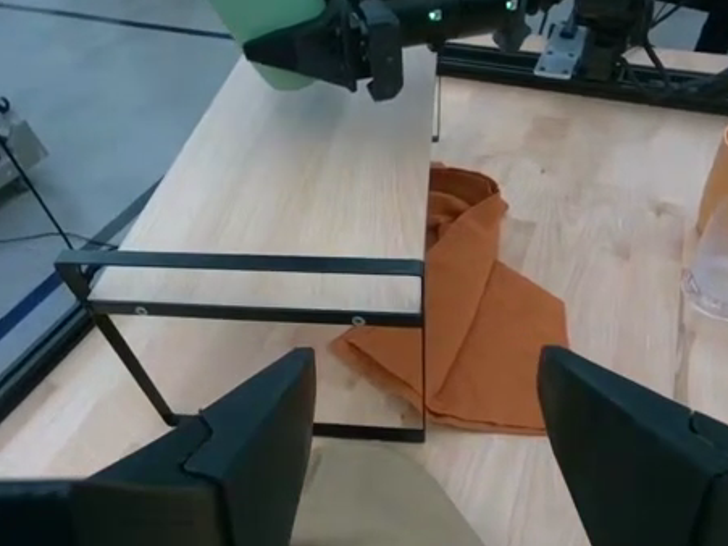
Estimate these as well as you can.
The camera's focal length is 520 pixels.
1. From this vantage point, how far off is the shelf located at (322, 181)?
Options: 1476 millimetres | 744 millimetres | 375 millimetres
375 millimetres
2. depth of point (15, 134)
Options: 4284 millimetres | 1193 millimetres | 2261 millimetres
2261 millimetres
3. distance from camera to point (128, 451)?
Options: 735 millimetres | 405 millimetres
405 millimetres
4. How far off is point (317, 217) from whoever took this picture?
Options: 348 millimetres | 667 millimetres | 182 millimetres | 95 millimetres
348 millimetres
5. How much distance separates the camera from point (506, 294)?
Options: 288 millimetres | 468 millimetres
468 millimetres
